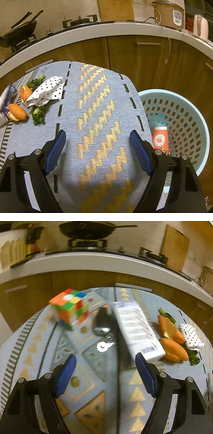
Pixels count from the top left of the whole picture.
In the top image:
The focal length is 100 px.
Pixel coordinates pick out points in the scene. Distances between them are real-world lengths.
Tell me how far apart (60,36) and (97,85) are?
262 millimetres

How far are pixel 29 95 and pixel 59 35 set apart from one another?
0.25 meters

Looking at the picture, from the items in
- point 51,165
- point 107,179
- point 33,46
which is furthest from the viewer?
point 33,46

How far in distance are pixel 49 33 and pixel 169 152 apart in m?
0.72

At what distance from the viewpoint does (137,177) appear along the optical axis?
94 mm

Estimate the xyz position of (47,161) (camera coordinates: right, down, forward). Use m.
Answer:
(-0.046, 0.045, 0.062)

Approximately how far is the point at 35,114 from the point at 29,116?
0.04 metres

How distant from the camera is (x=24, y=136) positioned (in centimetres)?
13.6

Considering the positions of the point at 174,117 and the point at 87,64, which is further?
the point at 174,117

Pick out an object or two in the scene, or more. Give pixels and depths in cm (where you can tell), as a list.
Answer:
- carton (3, 106)
- orange bottle (160, 138): 30.5 cm
- light blue basket (197, 114)

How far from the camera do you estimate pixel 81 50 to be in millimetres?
344

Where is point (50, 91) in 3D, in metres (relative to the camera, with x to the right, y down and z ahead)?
(-0.107, -0.030, 0.171)

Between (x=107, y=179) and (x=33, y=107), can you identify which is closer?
(x=107, y=179)

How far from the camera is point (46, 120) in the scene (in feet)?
0.50

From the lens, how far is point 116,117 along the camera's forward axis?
0.15 m

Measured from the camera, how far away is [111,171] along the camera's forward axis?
0.329 feet

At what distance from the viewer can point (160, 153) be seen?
0.07 metres

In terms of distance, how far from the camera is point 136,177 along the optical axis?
95 mm
